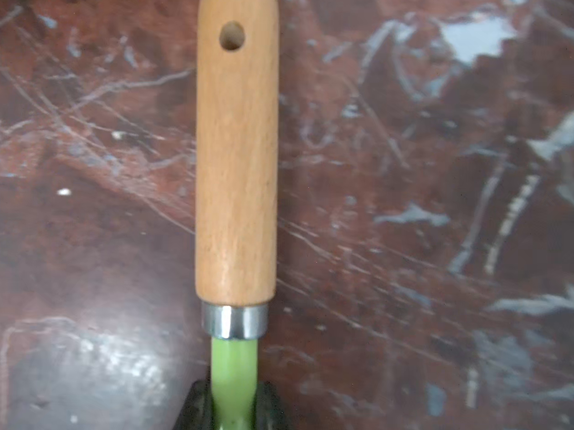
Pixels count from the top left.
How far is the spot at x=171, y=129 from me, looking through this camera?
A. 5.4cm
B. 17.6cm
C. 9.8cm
C.
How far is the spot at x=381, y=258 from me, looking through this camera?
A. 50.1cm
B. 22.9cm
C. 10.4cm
C.
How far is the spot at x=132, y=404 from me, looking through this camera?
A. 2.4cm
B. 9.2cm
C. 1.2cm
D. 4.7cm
B.
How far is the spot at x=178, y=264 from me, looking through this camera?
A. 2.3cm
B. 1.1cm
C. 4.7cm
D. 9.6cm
D.
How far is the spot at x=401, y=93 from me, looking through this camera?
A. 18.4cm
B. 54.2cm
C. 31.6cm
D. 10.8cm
D.
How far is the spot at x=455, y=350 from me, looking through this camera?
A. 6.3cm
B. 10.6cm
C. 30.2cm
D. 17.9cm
B.
